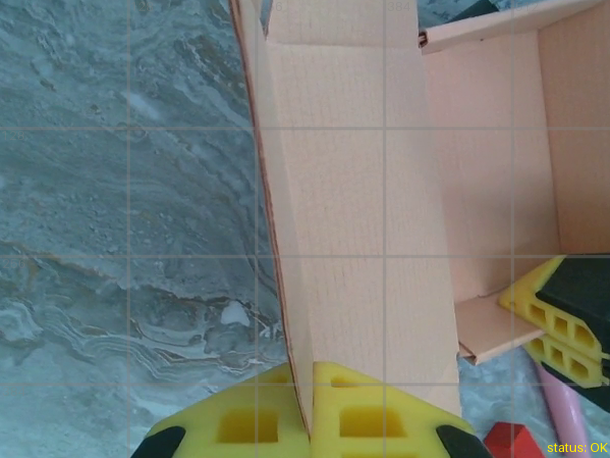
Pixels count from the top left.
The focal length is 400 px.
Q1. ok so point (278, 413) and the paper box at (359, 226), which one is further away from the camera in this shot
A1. The paper box at (359, 226).

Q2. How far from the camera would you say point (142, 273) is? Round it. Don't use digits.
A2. Eleven inches.

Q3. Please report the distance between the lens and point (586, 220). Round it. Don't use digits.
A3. Nine inches.

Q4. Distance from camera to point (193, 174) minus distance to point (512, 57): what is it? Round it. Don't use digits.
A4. Four inches.

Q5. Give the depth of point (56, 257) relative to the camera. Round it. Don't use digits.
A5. Ten inches.

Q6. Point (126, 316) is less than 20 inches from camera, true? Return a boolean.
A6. True

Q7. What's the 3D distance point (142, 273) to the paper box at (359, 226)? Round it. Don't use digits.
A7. Eight inches.

